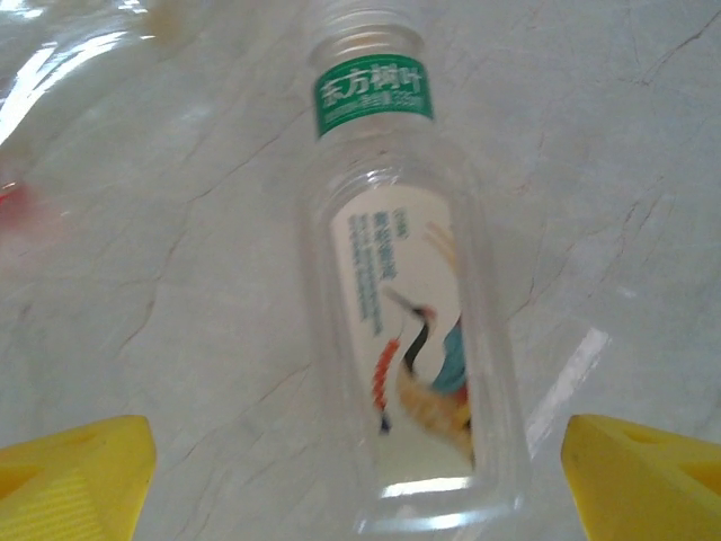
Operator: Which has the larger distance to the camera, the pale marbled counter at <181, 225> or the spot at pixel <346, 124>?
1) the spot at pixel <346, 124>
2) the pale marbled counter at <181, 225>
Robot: 2)
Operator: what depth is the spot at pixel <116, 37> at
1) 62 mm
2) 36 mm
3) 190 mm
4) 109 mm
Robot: 3)
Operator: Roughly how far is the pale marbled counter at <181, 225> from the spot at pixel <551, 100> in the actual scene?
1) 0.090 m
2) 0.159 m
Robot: 2)
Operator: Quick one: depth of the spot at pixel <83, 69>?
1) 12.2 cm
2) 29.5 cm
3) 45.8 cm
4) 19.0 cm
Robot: 4)
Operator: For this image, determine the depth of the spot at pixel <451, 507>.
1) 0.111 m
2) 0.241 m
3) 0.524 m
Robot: 1)
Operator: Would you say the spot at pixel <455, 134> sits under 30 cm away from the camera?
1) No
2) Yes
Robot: 2)
